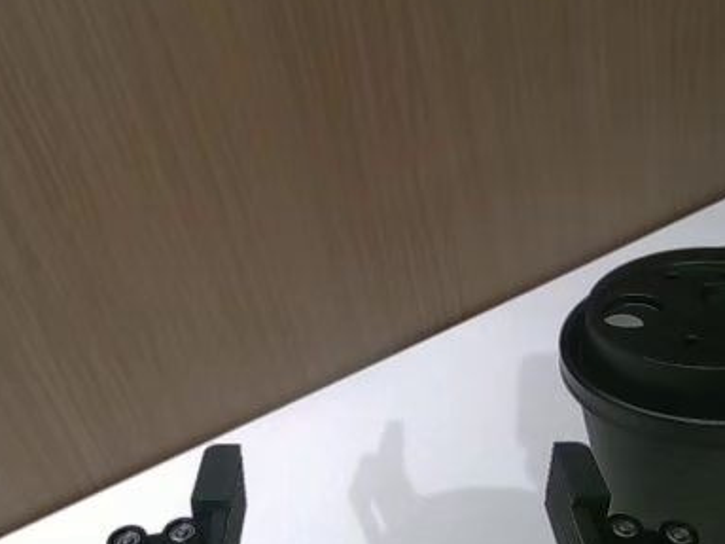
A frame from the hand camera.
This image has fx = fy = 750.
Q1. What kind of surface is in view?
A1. A smooth white surface

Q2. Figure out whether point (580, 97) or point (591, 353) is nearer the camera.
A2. point (591, 353)

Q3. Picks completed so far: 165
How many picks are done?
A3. 165 picks

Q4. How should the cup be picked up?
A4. Grip it gently around its sides and keep it upright, in case there is liquid inside.

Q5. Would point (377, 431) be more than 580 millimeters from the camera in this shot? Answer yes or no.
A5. no

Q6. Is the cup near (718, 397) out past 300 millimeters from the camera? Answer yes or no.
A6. no

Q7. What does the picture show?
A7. A dark lidded cup stands on a white surface beside a wood-grain panel, with two black gripper fingers in view.

